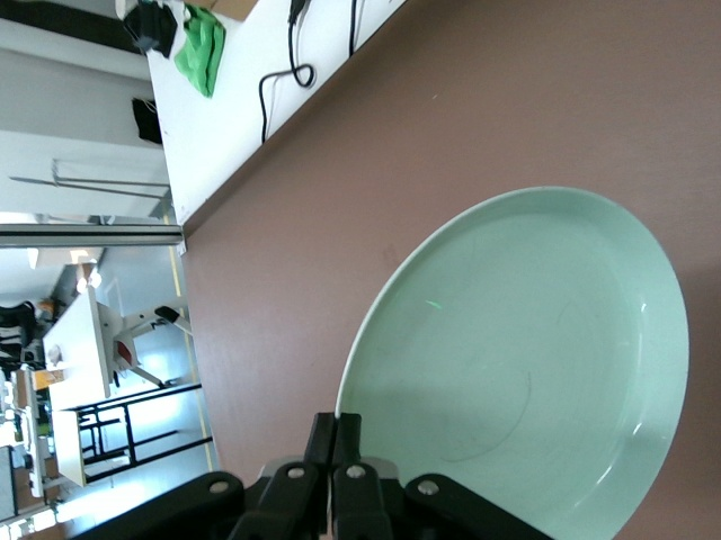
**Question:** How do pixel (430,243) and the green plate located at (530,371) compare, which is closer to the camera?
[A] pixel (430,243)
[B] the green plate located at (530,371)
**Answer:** A

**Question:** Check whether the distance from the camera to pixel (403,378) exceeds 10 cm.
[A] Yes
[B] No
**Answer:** A

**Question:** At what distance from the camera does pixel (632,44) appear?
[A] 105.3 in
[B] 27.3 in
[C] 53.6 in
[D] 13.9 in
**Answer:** D

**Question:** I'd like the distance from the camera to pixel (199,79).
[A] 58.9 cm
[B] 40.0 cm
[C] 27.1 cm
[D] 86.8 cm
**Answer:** D

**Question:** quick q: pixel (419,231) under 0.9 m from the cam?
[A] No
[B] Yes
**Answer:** B

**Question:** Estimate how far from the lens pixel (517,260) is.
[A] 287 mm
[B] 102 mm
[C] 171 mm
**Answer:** C

